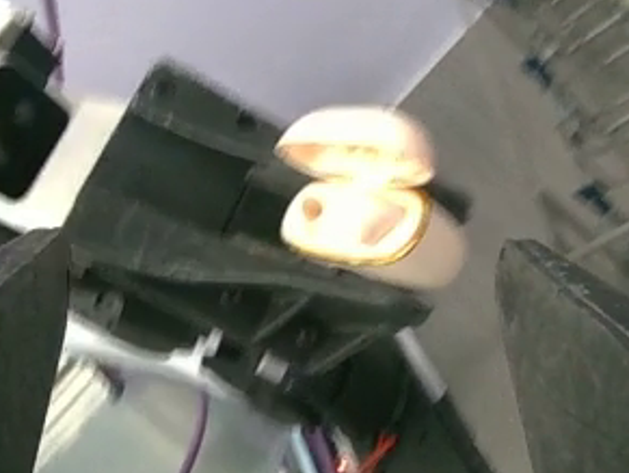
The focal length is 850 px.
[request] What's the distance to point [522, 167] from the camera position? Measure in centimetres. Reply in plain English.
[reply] The z-distance from the camera to point [522, 167] is 61.6 cm.
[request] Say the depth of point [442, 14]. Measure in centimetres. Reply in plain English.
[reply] Measured from the camera, point [442, 14] is 79.2 cm away.
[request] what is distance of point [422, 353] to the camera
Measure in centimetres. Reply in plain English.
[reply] Along the camera's viewing axis, point [422, 353] is 60.9 cm out.
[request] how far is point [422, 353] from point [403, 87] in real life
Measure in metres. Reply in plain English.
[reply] distance from point [403, 87] to point [422, 353] is roughly 0.316 m
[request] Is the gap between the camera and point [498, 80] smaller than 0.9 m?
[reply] Yep.
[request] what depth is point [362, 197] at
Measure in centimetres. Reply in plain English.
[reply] The distance between the lens and point [362, 197] is 23.3 cm.
